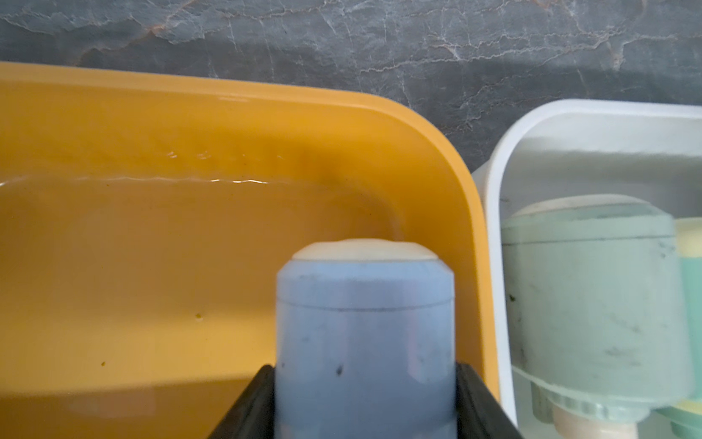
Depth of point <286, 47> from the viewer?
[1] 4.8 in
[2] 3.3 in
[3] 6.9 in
3

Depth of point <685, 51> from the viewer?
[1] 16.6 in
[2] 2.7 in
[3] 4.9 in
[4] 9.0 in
4

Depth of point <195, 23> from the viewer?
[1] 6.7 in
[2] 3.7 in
1

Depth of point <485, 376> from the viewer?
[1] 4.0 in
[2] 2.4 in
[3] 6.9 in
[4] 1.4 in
1

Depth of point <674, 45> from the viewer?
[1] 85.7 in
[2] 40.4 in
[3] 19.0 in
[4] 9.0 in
4

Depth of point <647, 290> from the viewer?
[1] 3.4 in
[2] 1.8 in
1

